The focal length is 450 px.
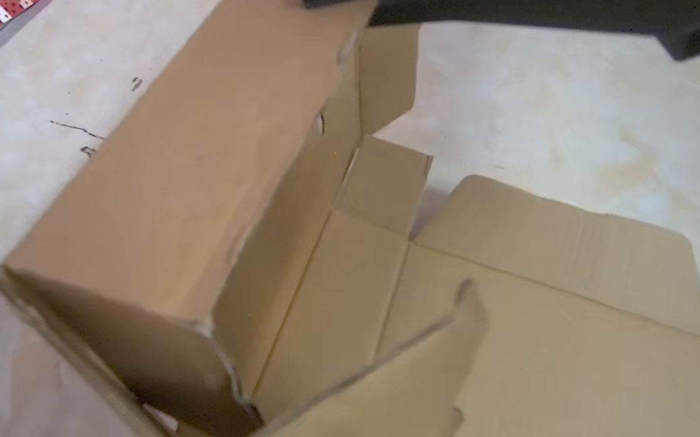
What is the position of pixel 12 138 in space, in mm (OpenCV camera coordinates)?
(-244, -55, 289)

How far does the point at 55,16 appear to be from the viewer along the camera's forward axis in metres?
0.38

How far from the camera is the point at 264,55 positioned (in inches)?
3.96

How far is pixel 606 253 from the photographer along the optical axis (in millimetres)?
276

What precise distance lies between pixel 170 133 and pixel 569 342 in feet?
0.75

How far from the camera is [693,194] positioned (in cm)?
32.7

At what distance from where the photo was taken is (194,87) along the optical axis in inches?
3.63

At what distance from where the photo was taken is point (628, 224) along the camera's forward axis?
288 mm

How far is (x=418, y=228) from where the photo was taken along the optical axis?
282mm

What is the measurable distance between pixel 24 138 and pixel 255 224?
0.32m

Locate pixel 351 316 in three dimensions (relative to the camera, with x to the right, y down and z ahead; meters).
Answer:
(-0.001, 0.047, 0.231)

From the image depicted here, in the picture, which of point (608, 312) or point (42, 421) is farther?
point (608, 312)

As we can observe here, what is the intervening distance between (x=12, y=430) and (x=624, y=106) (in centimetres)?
43.6

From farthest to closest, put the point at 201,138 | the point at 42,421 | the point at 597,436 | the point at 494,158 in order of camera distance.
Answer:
1. the point at 494,158
2. the point at 597,436
3. the point at 42,421
4. the point at 201,138

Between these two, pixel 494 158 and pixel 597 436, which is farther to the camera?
pixel 494 158

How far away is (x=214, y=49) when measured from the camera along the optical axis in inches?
4.04

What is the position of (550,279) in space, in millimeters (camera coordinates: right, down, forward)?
(104, 31, 263)

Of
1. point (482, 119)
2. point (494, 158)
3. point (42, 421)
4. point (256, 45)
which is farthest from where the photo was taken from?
point (482, 119)

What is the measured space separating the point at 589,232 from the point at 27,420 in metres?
0.31

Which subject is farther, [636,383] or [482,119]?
[482,119]

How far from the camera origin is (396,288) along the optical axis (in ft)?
0.80

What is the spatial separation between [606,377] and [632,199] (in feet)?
0.41

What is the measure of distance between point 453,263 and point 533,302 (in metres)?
0.04
